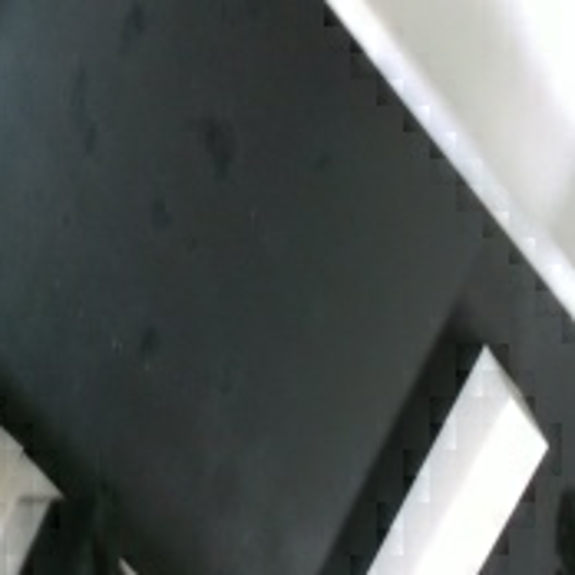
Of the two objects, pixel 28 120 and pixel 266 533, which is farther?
pixel 266 533

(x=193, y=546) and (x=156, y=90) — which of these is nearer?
(x=156, y=90)

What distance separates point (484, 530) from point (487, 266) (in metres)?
0.063

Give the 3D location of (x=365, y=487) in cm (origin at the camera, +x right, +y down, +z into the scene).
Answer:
(3.7, 5.3, 24.9)

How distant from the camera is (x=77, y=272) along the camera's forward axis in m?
0.232

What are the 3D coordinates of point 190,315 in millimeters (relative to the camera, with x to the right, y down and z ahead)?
(-44, 7, 235)

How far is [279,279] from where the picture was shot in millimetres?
231

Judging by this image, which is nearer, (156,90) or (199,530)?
(156,90)

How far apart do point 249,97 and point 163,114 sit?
3.6cm

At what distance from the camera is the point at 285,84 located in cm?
21.6

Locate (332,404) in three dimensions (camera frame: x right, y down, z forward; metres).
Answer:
(0.021, 0.031, 0.241)

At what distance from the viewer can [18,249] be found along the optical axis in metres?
0.231

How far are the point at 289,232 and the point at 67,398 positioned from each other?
110 millimetres

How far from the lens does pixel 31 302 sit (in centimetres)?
23.5

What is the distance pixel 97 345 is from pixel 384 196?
133mm

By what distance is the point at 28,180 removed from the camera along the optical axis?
22.5cm

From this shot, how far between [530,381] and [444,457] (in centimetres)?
4.5

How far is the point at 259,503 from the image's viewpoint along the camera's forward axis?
251mm

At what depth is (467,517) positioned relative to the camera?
0.704ft

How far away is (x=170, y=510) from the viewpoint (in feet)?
0.830

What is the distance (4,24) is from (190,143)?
78 millimetres
